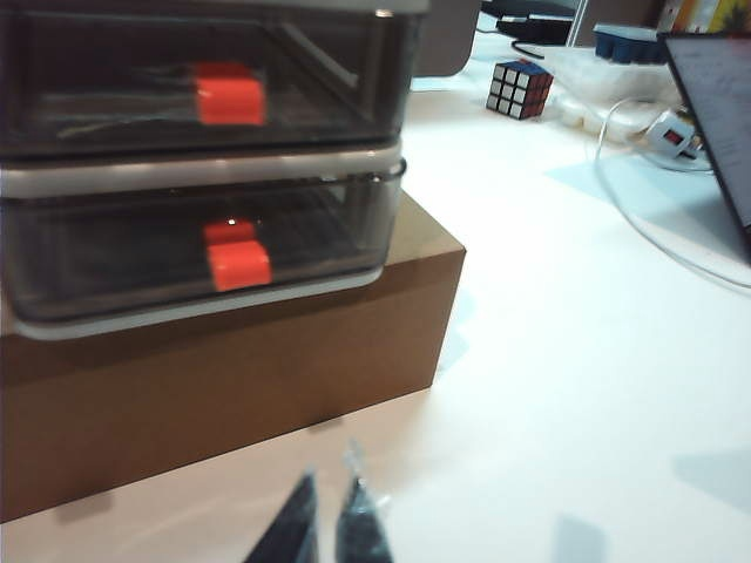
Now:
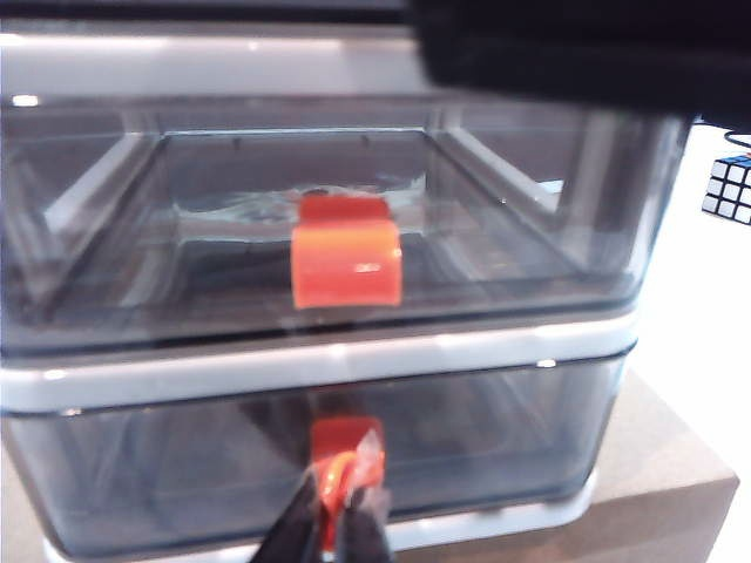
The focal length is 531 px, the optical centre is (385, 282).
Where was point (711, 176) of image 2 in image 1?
[493, 78]
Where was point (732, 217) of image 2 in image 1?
[508, 113]
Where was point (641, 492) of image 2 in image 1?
[412, 259]
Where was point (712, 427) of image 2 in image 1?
[476, 257]
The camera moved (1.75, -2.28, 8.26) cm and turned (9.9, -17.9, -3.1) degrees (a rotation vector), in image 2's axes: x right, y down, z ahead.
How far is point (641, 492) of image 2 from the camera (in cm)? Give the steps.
In image 1: (412, 259)
Lens distortion: small
Without the rotation = (412, 259) rotated by (-9.9, 17.9, 3.1) degrees = (587, 360)
Disparity in y = 360 - 492 = -132 px
Pixels from centre = 360 - 282 = 78 px
Depth = (focal length × move down - pixels from centre × move ahead) / disparity = (531 × (-2.28) - 78 × 8.26) / (-132) = (-1210.68 - 644.28) / (-132) = -1854.96 / (-132) = 14.1 cm
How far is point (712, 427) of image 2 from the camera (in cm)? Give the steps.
In image 1: (476, 257)
Lens distortion: small
Without the rotation = (476, 257) rotated by (-9.9, 17.9, 3.1) degrees = (664, 363)
Disparity in y = 363 - 427 = -64 px
Pixels from centre = 363 - 282 = 81 px
Depth = (focal length × move down - pixels from centre × move ahead) / disparity = (531 × (-2.28) - 81 × 8.26) / (-64) = (-1210.68 - 669.06) / (-64) = -1879.74 / (-64) = 29.4 cm
